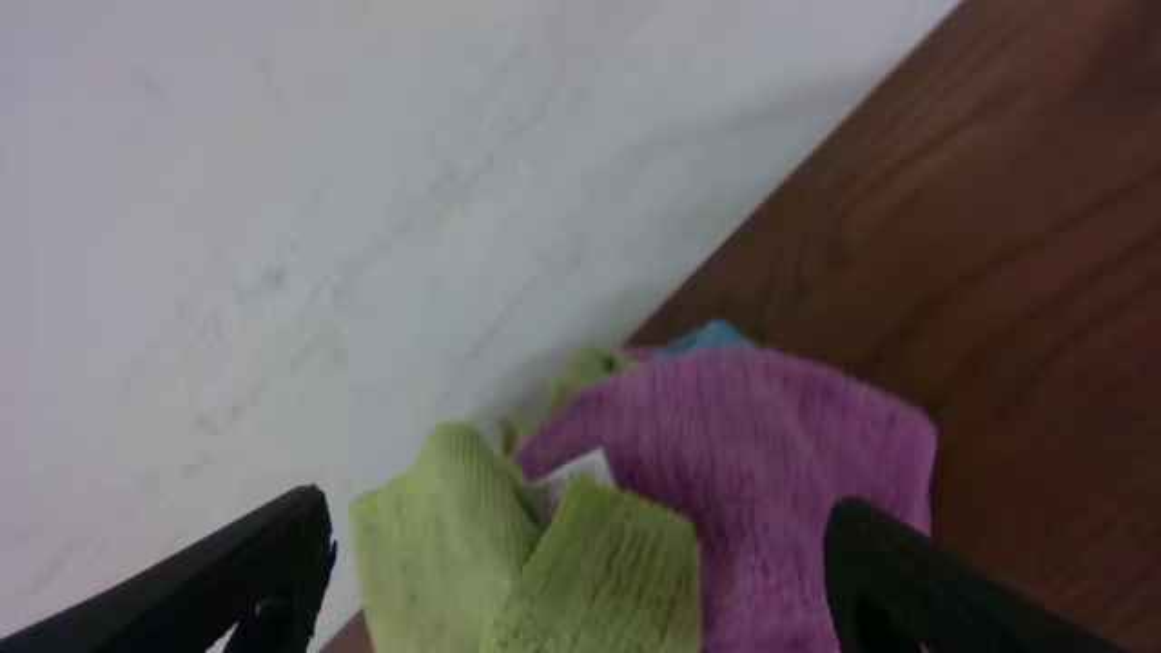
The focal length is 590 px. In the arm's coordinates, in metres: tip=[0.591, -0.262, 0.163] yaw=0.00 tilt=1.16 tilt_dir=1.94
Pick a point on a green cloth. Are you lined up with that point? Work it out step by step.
Green cloth: pixel (603, 599)
Spot straight below the gripper: (796, 608)
Gap right in the picture ≈ -0.030 m
Gap up in the picture ≈ 0.000 m
Picture right, in the arm's axes = (cos(yaw), sin(yaw)) = (cos(0.00), sin(0.00)) = (1.000, 0.000)
Picture up, in the arm's axes = (-sin(yaw), cos(yaw)) = (0.000, 1.000)
Move = gap right × picture right + gap up × picture up = -0.030 × (1.000, 0.000) + 0.000 × (0.000, 1.000) = (-0.030, 0.000) m
New position = tip + move = (0.591, -0.262) + (-0.030, 0.000) = (0.561, -0.262) m
Distance to move = √((-0.030)² + 0.000²) = 0.030 m
Lined up (within 0.02 m)? 0.030 ≥ 0.02, so no
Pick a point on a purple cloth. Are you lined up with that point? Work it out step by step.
Purple cloth: pixel (744, 434)
Spot straight below the gripper: (796, 608)
Gap right in the picture ≈ -0.009 m
Gap up in the picture ≈ 0.053 m
Picture right, in the arm's axes = (cos(yaw), sin(yaw)) = (cos(0.00), sin(0.00)) = (1.000, 0.000)
Picture up, in the arm's axes = (-sin(yaw), cos(yaw)) = (0.000, 1.000)
Move = gap right × picture right + gap up × picture up = -0.009 × (1.000, 0.000) + 0.053 × (0.000, 1.000) = (-0.009, 0.053) m
New position = tip + move = (0.591, -0.262) + (-0.009, 0.053) = (0.582, -0.209) m
Distance to move = √((-0.009)² + 0.053²) = 0.054 m
Lined up (within 0.02 m)? 0.054 ≥ 0.02, so no
